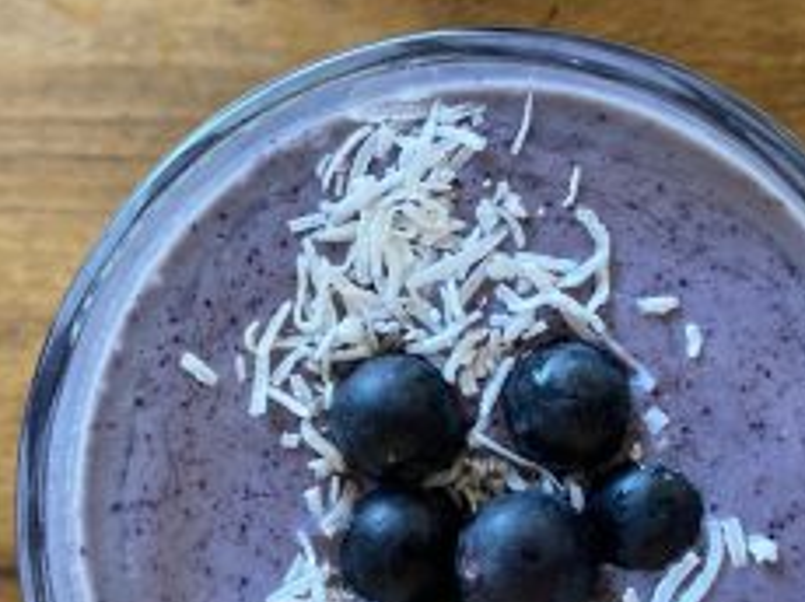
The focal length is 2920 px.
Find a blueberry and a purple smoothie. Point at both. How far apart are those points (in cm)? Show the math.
Blueberry: at (397, 418), depth ≈ 29.3 cm
Purple smoothie: at (239, 512), depth ≈ 30.9 cm
Difference in the image plane ≈ 2.0 cm
Depth difference = 30.9 - 29.3 = 1.6 cm
Total distance = √(difference in the image plane² + depth difference²) = √(2.0² + 1.6²) = 2.6 cm
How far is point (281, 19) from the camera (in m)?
0.35
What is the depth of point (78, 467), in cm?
31.7
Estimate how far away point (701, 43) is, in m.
0.35
